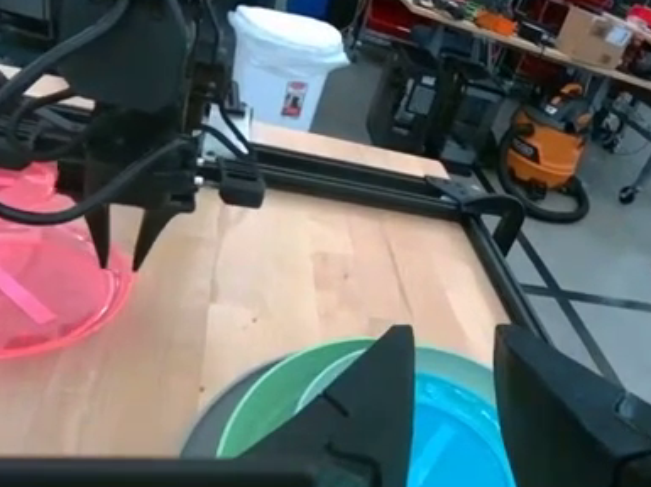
Q1. In this image, how far are the gripper's fingertips from the blue plate near 437,462? Tell me briefly.
A1. Distance from the claw tips to the blue plate near 437,462 is estimated at 28.1cm.

